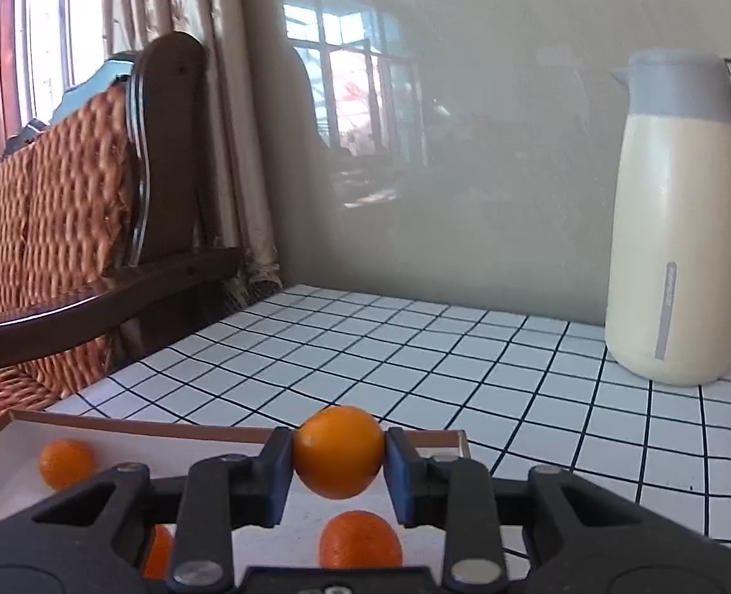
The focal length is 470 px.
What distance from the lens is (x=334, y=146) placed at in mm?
625

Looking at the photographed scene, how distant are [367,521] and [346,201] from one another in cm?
50.7

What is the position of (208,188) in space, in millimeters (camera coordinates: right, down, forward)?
(-237, -169, 682)

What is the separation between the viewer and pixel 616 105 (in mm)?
415

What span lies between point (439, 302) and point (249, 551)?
0.435 metres

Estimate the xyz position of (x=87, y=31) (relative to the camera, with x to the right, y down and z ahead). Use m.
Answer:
(-0.811, -0.814, 1.068)

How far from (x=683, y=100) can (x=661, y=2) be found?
0.183 m

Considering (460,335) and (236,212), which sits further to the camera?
(236,212)

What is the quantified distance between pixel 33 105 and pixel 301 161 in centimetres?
158.7

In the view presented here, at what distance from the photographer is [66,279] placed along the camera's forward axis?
2.209ft

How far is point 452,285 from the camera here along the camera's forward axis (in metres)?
0.589

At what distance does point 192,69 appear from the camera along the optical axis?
2.000 feet

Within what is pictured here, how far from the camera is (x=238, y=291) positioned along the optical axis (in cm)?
71.6

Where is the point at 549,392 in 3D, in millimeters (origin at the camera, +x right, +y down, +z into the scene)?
(148, 74, 353)

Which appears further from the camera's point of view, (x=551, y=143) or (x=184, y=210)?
(x=184, y=210)

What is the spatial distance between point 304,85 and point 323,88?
3.3 centimetres

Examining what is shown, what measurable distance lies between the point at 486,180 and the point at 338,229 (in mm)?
229

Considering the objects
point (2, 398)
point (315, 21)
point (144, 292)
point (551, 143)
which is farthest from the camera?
point (2, 398)

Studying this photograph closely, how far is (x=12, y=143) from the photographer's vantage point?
41.36 inches

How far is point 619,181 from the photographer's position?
1.158 feet

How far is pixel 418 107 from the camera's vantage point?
544 millimetres

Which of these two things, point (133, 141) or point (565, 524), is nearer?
point (565, 524)

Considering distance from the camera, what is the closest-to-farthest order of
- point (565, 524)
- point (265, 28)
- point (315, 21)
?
1. point (565, 524)
2. point (315, 21)
3. point (265, 28)
